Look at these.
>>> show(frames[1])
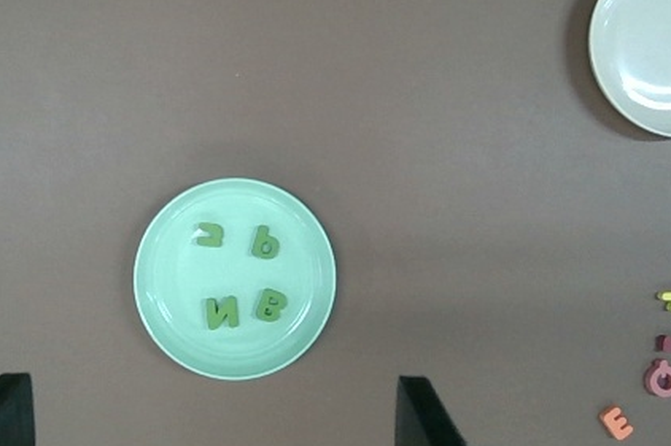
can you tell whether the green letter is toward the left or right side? left
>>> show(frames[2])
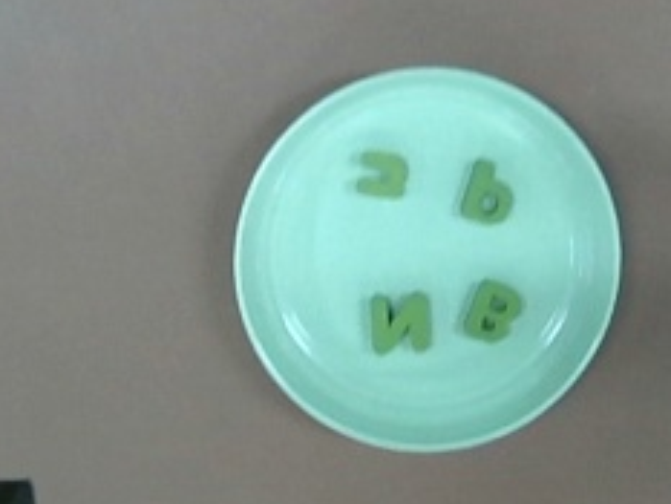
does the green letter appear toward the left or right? right
